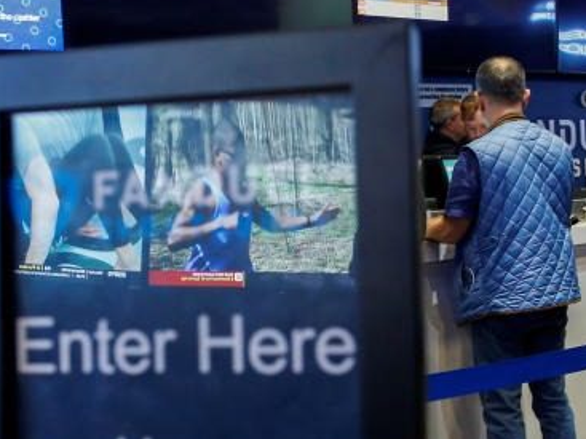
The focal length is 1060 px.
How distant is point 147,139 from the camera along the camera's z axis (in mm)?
770

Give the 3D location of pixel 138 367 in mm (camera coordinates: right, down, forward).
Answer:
(-111, 107, 770)

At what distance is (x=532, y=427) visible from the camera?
3.73m

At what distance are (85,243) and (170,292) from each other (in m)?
0.07

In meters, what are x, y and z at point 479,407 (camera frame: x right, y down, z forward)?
(0.64, 0.65, 3.61)

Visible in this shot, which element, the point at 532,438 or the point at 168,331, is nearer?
the point at 168,331

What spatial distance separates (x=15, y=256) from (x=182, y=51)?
19 centimetres

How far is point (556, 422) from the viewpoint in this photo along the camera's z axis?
342 centimetres

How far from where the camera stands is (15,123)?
778 mm

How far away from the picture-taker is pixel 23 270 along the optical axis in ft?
2.56

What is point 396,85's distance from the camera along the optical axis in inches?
26.6

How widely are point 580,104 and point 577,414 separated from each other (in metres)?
2.97

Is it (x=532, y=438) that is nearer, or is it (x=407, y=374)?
(x=407, y=374)

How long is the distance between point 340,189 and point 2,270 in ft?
0.81

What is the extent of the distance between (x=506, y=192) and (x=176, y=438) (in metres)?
2.59

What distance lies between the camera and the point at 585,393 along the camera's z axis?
3.94 meters

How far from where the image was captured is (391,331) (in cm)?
68

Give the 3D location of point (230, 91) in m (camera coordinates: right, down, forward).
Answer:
(-0.04, -0.09, 0.73)

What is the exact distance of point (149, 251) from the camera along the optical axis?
77 centimetres

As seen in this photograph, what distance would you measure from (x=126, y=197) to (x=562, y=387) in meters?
2.90
